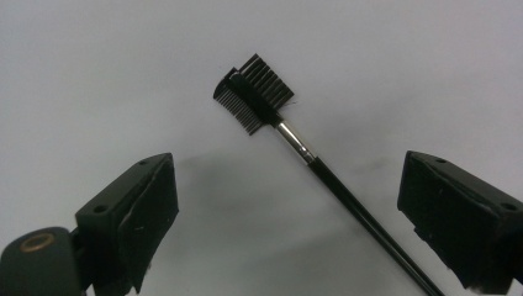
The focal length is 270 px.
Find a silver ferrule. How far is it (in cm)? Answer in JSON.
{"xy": [284, 127], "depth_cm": 11.7}
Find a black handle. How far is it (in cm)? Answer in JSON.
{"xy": [327, 176], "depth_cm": 11.7}
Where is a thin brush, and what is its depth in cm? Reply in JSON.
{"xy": [253, 93], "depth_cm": 11.1}
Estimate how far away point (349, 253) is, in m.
0.121
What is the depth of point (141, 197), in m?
0.070
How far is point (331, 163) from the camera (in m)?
0.118
